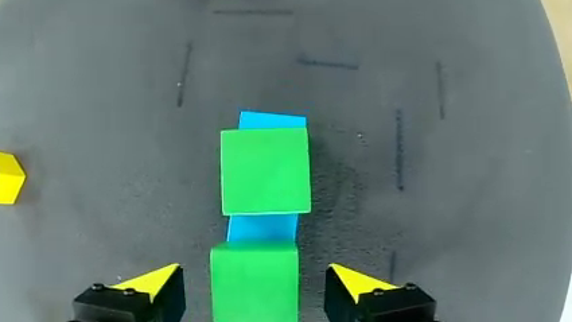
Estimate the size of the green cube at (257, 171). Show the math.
True span ≈ 3.0 cm
Edges: (220, 172), (308, 170)
Apparent span = √((308 - 220)² + (172 - 170)²) = 88 px
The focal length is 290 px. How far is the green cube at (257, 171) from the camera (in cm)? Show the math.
Distance from the camera = focal length × true span / apparent span = 290 × 3.0 / 88 = 9.9 cm
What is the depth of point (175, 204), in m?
0.15
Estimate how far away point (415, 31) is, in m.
0.16
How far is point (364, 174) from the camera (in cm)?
14.8
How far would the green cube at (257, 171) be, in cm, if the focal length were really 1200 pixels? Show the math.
Distance from the camera = focal length × true span / apparent span = 1200 × 3.0 / 88 = 40.9 cm
